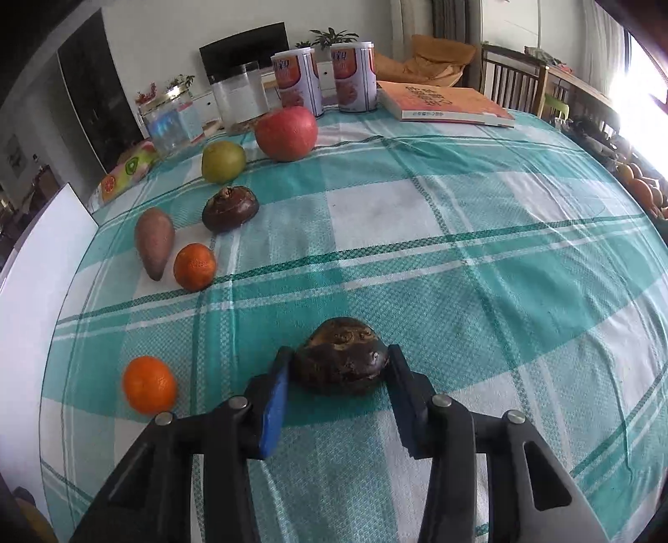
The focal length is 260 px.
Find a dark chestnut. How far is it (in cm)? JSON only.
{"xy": [340, 355], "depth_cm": 10.1}
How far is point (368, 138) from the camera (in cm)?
26.6
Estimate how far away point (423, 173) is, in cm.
21.2
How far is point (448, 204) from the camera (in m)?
0.184
